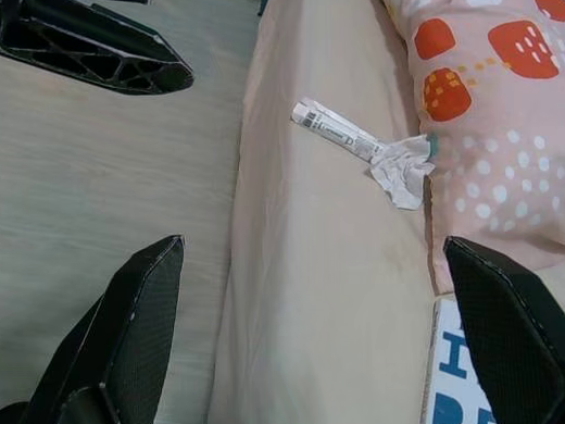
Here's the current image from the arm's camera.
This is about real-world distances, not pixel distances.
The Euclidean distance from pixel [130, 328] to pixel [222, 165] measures 97.3 centimeters.
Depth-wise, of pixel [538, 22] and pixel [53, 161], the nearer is pixel [538, 22].
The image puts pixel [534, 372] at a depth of 7.7 centimeters.
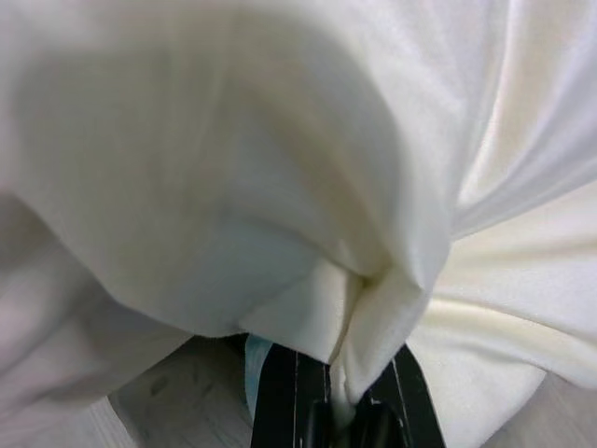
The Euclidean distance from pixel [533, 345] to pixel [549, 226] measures 3.7 centimeters.
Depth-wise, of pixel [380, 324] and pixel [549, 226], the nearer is pixel [380, 324].
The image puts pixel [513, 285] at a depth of 11.2 centimeters.
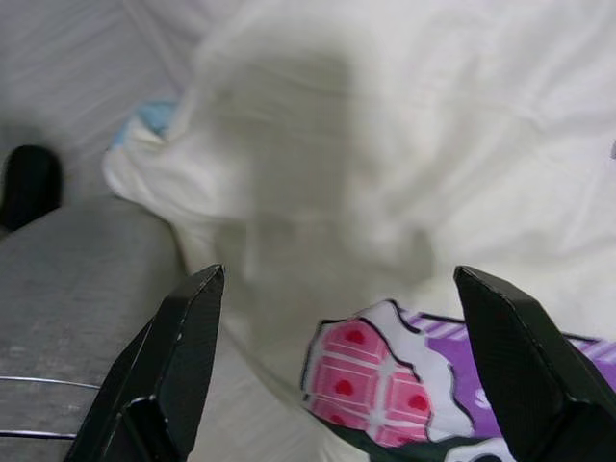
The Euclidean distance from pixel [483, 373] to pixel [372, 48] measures 12.0 centimeters.
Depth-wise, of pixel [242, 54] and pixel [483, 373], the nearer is pixel [483, 373].
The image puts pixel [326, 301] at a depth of 19.3 centimeters.
